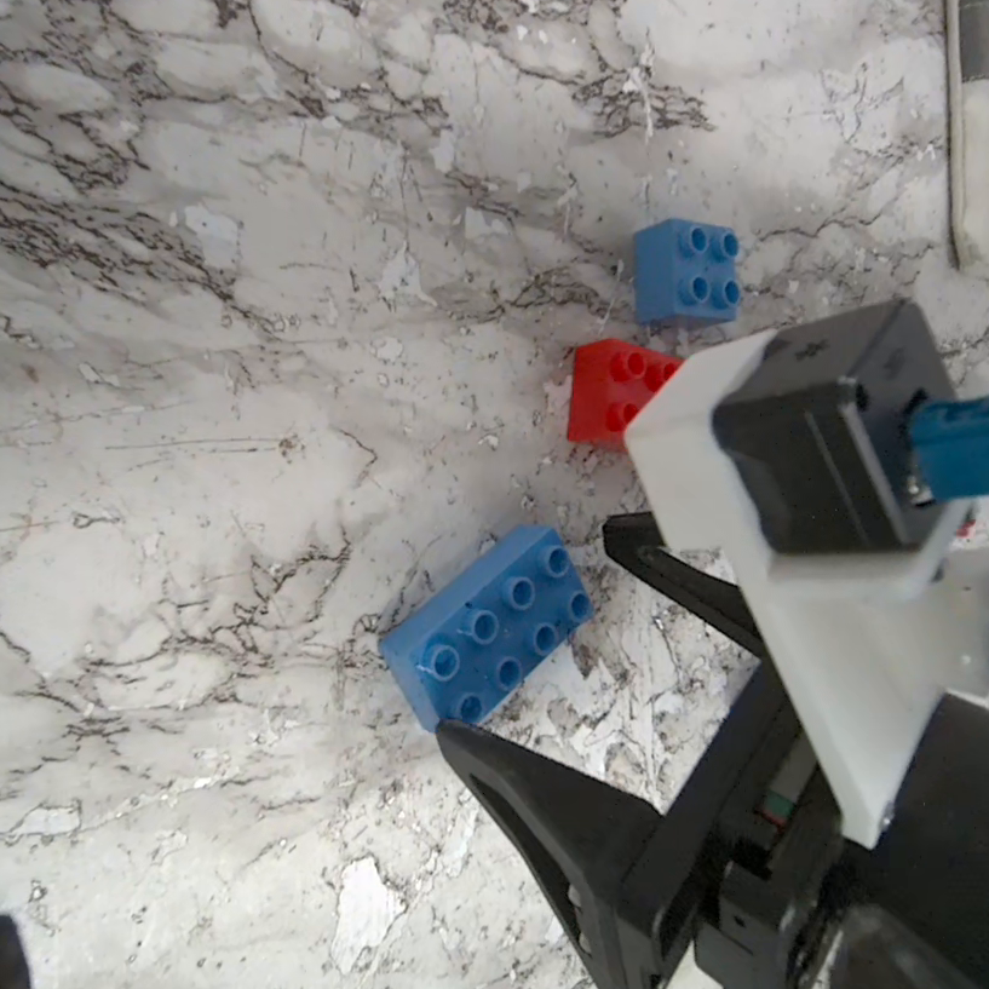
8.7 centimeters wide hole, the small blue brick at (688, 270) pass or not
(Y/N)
Y
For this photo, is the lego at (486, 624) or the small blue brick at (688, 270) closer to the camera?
the lego
